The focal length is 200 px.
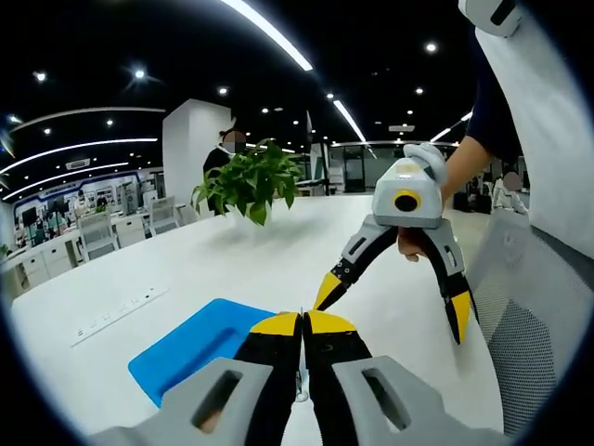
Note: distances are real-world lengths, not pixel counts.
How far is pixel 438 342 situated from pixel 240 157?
0.768 meters

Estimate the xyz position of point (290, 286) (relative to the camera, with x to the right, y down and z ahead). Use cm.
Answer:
(-2.0, 12.2, 36.5)

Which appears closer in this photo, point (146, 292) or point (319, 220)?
point (146, 292)

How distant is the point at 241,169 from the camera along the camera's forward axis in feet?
2.042

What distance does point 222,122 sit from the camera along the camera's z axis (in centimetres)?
333.7

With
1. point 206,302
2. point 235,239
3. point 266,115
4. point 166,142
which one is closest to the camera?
point 206,302

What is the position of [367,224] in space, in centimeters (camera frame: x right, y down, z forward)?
(8.0, 0.1, 23.0)

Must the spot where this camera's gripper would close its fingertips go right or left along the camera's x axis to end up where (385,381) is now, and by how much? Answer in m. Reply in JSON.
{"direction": "right", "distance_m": 0.023}

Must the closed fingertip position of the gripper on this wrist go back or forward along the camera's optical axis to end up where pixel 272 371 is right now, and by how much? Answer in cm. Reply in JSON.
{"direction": "back", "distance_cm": 6.3}

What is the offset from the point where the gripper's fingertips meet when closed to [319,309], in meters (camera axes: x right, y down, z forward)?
(0.017, 0.036, 0.083)

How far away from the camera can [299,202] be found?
1.575 m

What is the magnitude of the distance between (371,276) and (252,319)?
0.254m

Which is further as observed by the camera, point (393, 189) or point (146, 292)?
point (146, 292)

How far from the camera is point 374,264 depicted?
0.422 meters

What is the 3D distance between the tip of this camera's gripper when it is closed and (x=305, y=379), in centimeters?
11.9

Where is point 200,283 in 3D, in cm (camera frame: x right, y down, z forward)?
(-22.2, 13.4, 37.9)

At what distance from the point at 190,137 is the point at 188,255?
3089 mm

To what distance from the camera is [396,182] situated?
161mm

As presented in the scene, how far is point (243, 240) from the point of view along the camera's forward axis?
68.0 centimetres

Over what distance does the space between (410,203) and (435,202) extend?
0.028m

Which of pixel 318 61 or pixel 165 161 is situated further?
pixel 165 161

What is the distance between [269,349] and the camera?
0.223ft

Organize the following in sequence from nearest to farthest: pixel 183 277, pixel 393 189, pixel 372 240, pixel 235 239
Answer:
pixel 393 189, pixel 372 240, pixel 183 277, pixel 235 239

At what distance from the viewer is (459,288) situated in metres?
0.129

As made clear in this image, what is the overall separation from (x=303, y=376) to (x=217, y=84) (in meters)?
3.936

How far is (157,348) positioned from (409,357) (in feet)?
0.946

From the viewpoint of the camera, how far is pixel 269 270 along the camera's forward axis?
0.436m
